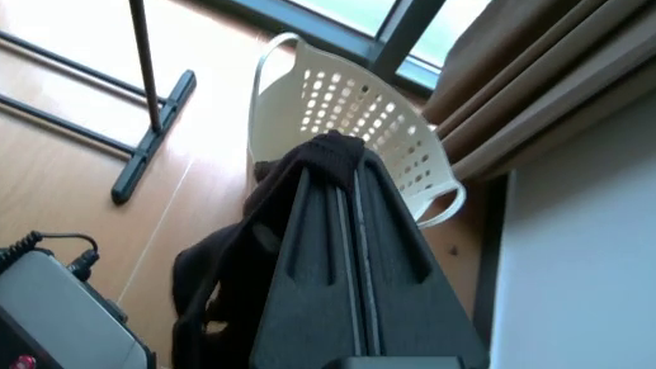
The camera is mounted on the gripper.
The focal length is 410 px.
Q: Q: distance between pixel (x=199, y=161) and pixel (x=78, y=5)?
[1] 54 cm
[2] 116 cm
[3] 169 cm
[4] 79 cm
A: [1]
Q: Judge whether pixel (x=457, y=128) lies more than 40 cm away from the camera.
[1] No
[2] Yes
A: [2]
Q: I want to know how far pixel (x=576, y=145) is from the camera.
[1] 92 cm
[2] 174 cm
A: [1]
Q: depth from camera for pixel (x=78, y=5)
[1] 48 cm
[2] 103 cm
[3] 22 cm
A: [2]
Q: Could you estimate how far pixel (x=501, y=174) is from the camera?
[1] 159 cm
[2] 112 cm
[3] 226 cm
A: [2]
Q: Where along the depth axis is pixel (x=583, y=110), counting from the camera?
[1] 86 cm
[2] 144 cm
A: [1]
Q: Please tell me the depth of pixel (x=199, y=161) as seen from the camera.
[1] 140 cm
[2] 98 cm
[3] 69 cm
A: [2]
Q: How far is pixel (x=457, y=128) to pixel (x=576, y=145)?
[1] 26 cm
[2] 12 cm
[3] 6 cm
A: [1]
